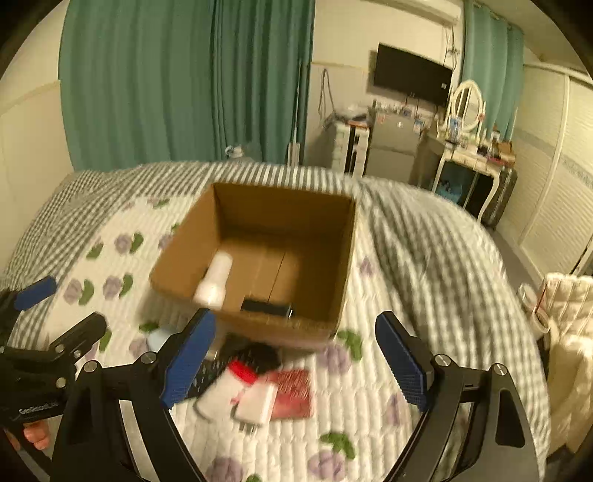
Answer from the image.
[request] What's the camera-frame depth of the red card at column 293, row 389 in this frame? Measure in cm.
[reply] 24
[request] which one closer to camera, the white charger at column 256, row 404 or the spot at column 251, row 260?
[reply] white charger at column 256, row 404
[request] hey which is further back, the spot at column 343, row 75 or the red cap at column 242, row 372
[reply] spot at column 343, row 75
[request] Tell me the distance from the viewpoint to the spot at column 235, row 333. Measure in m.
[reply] 0.26
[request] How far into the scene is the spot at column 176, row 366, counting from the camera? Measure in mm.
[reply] 69
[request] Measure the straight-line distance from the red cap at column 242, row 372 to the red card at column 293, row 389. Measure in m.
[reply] 0.07
